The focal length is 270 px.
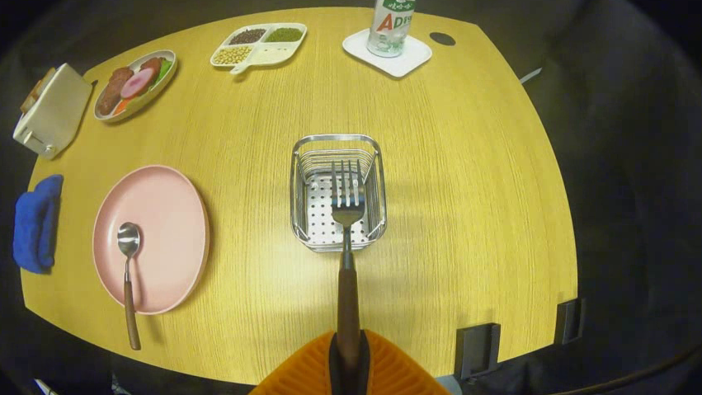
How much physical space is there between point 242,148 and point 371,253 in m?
0.225

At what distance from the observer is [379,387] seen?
0.254ft

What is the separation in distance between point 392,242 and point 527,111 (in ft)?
1.249

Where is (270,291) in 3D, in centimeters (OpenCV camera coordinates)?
(-8.7, 11.3, 26.4)

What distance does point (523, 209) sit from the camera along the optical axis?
31.8cm

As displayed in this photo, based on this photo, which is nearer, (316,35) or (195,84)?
(195,84)

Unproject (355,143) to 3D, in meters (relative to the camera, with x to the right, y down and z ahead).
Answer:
(0.005, -0.074, 0.318)

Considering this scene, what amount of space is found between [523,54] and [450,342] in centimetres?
89.7

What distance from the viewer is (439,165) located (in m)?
0.334

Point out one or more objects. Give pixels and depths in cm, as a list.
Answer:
- tabletop (460,168): 33.4 cm

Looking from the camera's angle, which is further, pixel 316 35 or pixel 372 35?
pixel 316 35

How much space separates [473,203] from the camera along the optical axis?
0.316 meters

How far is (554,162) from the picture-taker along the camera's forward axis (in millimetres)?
353

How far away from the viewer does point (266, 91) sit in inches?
14.80

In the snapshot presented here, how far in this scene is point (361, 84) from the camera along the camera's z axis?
0.386m

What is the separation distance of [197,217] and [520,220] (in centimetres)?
40.8

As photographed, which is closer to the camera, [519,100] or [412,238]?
[412,238]

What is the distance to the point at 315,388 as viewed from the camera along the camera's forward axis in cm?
7.6
